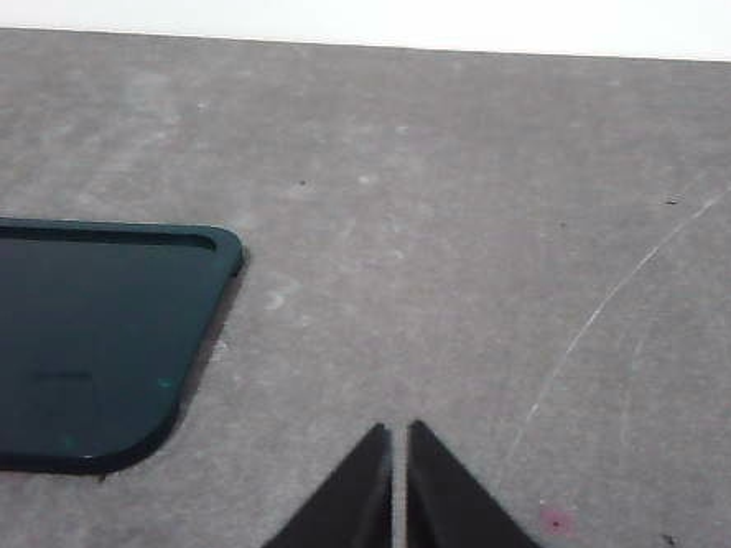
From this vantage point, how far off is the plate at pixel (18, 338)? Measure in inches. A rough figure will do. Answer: about 13 in
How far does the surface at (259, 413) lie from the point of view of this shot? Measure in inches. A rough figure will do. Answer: about 11 in
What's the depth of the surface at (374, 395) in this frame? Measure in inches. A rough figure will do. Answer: about 12 in
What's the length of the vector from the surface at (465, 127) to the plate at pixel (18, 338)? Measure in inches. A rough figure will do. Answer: about 13 in
